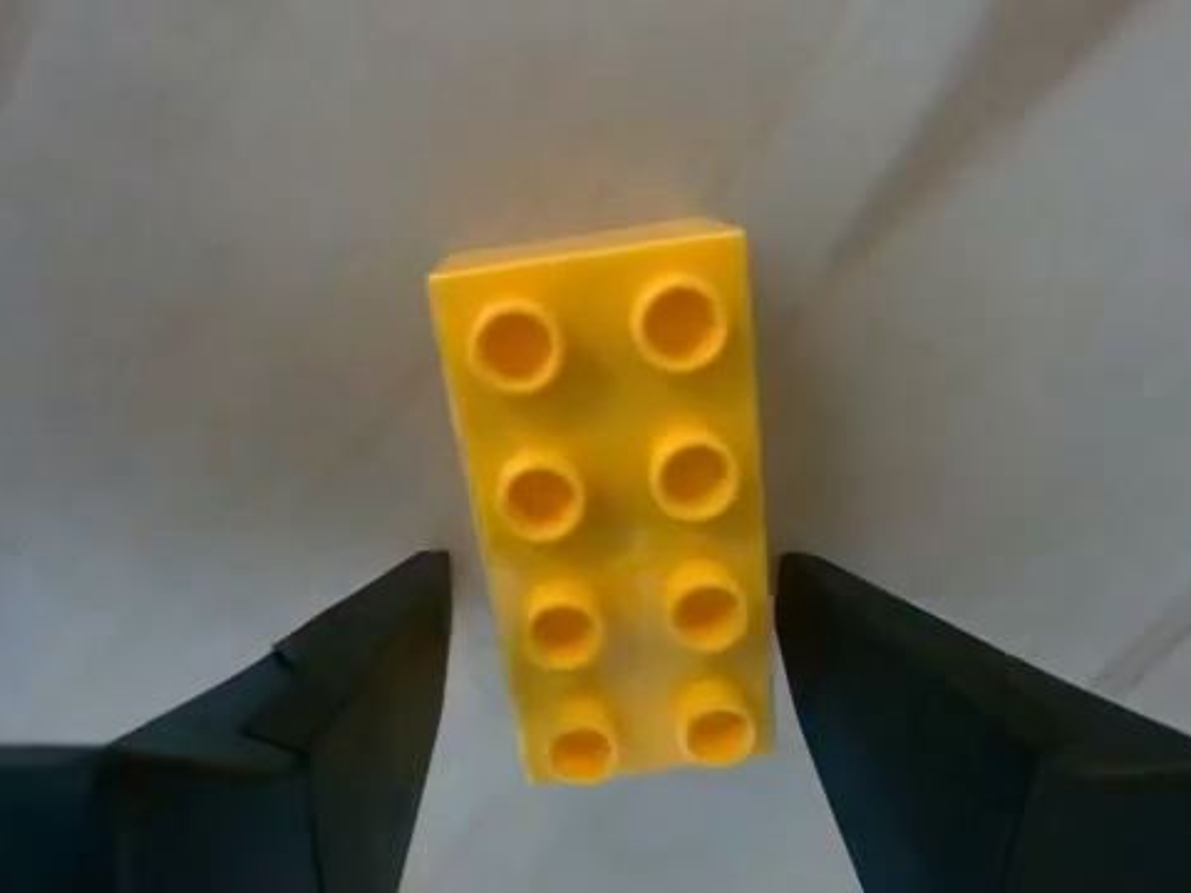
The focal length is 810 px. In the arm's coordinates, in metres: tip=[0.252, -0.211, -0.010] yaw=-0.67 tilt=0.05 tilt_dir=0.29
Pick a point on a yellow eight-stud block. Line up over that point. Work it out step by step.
Yellow eight-stud block: at (611, 507)
Going straight down, the gripper lands at: (628, 594)
Gap right in the picture ≈ -0.004 m
Gap up in the picture ≈ 0.018 m
Picture right, in the arm's axes = (cos(yaw), sin(yaw)) = (cos(-0.67), sin(-0.67)) = (0.784, -0.621)
Picture up, in the arm's axes = (-sin(yaw), cos(yaw)) = (0.621, 0.784)
Move = gap right · picture right + gap up · picture up = -0.004 · (0.784, -0.621) + 0.018 · (0.621, 0.784) = (0.008, 0.017) m
New position = tip + move = (0.252, -0.211) + (0.008, 0.017) = (0.260, -0.194) m
Length of the move = √(0.008² + 0.017²) = 0.019 m
Lined up before moving (within 0.02 m)? 0.019 < 0.02, so yes
